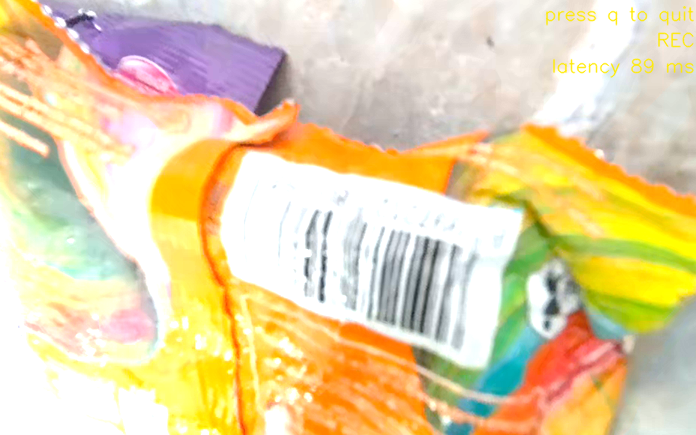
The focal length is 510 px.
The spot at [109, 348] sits 9.6 cm from the camera.
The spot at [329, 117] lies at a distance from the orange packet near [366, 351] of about 5.3 cm.
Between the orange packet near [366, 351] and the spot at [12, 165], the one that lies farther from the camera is the spot at [12, 165].
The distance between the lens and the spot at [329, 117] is 10.3 cm.
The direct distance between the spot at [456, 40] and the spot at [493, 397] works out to 5.1 cm.
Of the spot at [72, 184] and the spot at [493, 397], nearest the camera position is the spot at [493, 397].
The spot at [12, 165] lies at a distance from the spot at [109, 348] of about 3.4 cm.
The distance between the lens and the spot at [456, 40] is 8.1 cm.
